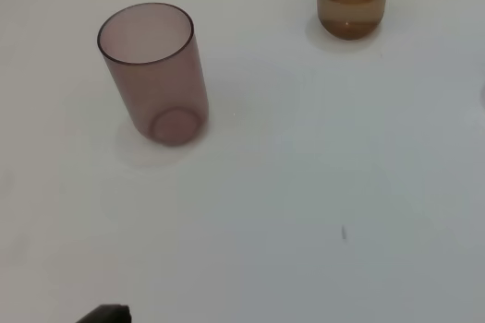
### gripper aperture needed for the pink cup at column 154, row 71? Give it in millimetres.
About 60 millimetres.

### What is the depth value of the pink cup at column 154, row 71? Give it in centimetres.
37.0 centimetres.

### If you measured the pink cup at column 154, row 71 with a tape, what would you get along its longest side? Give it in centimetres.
10.7 centimetres, roughly.

